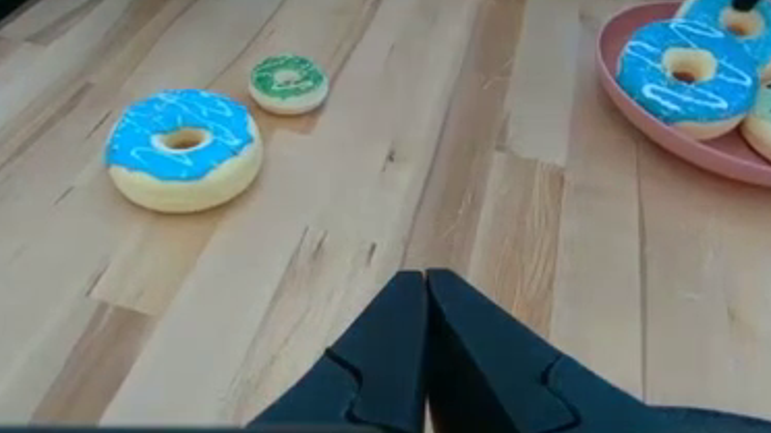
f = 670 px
Is the measured width of the blue donut near (170, 110) below 0.1 meters? Yes
Which way must the blue-iced donut near (687, 75) move to reach the blue donut near (170, 110), left or right? Left
